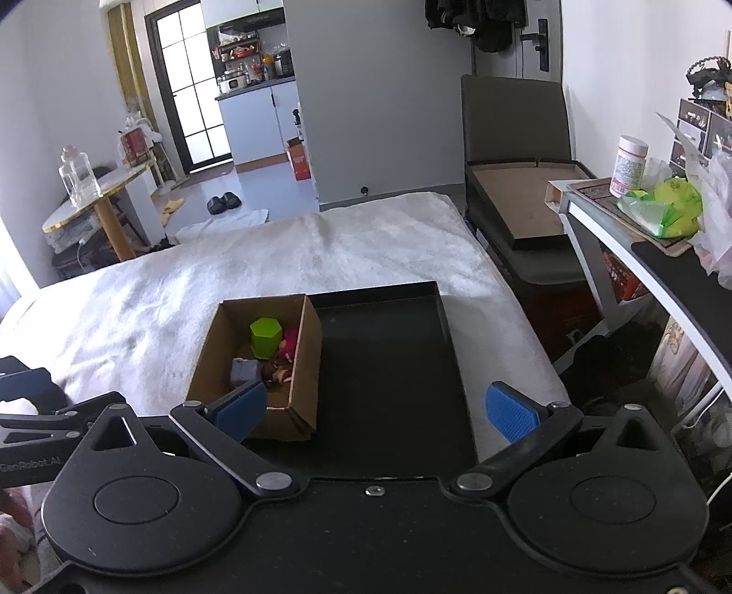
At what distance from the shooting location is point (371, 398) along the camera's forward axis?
1.529ft

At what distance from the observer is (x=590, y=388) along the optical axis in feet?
2.164

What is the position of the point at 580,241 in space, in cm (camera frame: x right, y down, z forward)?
(33.7, -9.5, 47.8)

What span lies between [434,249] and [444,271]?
7.6cm

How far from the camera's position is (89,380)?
0.535m

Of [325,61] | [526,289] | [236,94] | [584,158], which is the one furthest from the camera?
[236,94]

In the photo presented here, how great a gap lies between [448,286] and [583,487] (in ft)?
1.934

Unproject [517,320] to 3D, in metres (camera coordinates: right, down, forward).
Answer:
(0.240, 0.034, 0.536)

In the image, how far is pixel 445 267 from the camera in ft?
2.198

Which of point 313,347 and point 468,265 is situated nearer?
point 313,347

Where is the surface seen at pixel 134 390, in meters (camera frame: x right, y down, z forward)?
(-0.448, 0.170, 0.503)

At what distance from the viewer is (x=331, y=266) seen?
28.63 inches

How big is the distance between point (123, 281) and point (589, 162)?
1.479 metres

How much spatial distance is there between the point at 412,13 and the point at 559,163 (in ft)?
3.543

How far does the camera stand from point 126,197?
1.502 metres

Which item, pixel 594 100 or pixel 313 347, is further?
pixel 594 100

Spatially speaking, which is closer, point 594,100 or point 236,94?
point 594,100

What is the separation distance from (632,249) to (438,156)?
5.374 ft

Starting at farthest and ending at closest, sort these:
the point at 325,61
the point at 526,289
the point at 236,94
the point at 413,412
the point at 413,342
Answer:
the point at 236,94, the point at 325,61, the point at 526,289, the point at 413,342, the point at 413,412

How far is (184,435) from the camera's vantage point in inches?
2.73

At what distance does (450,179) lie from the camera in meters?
1.861

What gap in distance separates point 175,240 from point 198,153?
1640 millimetres

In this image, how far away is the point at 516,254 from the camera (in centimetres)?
69.8
